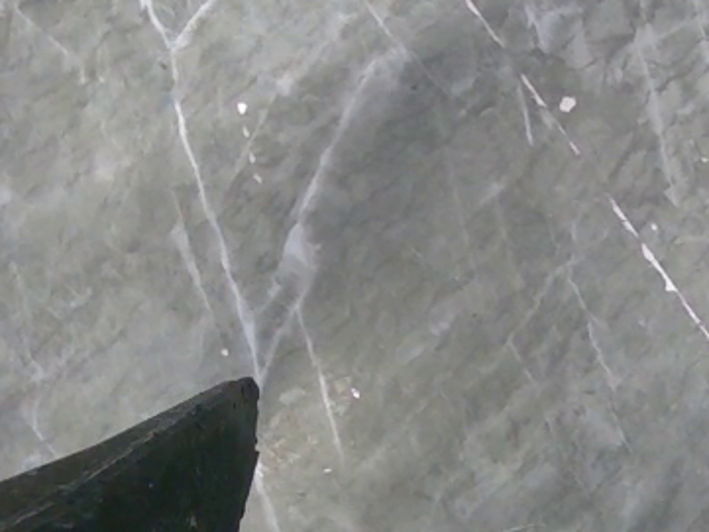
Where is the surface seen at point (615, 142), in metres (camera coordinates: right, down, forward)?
(0.106, -0.051, 0.334)

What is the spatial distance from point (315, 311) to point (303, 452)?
0.172ft

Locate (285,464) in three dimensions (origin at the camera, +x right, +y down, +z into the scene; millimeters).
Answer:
(-24, 72, 318)

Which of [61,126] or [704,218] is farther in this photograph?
[61,126]

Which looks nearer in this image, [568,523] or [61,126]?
[568,523]

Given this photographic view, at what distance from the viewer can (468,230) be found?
331 mm

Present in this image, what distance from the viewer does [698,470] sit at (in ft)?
0.993

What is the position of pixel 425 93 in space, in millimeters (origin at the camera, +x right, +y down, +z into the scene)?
(29, -69, 344)

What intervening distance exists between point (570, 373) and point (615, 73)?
0.414ft

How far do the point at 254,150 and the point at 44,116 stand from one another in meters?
0.079

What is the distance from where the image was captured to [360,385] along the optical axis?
0.321 meters

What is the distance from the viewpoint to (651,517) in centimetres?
30.1

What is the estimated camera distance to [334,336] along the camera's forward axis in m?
0.326

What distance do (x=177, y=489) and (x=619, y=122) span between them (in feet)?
0.870

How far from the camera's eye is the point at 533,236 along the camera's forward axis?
32.8 centimetres

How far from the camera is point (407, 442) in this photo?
31.5cm

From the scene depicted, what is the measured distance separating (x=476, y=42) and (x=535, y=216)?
77mm

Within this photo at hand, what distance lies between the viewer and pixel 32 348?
335 mm

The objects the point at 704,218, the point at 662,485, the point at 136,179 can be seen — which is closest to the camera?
the point at 662,485

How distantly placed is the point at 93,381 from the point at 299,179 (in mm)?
105

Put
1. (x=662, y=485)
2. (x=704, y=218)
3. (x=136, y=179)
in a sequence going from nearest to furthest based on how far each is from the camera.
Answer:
(x=662, y=485) < (x=704, y=218) < (x=136, y=179)

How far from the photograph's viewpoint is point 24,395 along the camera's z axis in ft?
1.088

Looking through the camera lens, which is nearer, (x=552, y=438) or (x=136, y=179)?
(x=552, y=438)
